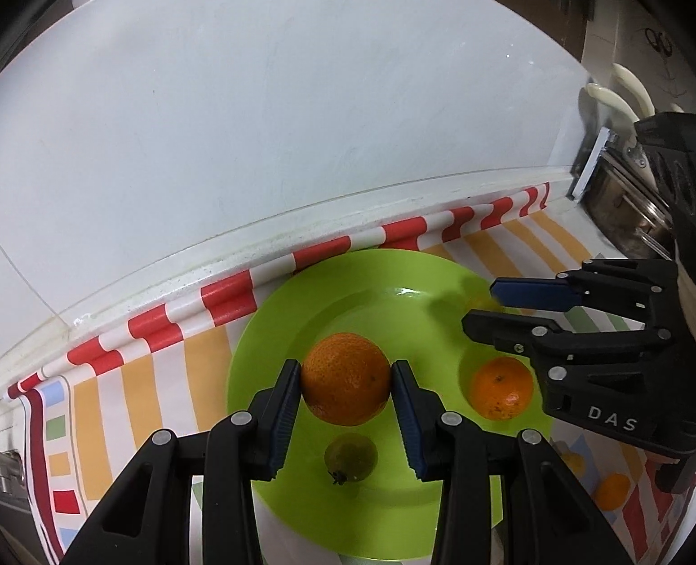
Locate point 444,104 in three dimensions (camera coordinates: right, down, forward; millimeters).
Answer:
(75, -140, 174)

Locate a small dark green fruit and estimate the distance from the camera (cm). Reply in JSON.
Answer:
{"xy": [350, 457], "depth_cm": 11.8}

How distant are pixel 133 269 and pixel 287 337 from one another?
0.401ft

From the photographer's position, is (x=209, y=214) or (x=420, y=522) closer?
(x=420, y=522)

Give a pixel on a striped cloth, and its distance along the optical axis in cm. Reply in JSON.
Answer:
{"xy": [138, 392], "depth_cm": 15.4}

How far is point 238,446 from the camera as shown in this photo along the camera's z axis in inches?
2.39

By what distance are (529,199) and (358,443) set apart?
335 millimetres

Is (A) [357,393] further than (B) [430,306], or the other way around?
(B) [430,306]

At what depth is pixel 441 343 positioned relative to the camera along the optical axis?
0.186 m

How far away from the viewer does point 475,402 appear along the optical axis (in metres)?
0.140

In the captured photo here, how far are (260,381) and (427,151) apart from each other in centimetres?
21.4

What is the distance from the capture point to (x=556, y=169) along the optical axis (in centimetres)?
32.1

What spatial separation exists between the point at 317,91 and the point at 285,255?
0.370 ft

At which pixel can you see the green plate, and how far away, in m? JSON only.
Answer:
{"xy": [277, 347], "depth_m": 0.172}

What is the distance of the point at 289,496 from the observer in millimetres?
111

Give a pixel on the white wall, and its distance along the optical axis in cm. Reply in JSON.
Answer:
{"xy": [304, 127], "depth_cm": 14.8}

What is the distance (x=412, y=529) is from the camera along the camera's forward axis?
10.1 centimetres

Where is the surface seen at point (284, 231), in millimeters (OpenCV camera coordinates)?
(-46, -37, 195)

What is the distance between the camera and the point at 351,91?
141mm

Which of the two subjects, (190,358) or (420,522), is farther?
(190,358)

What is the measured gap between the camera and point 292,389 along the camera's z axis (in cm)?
9.4
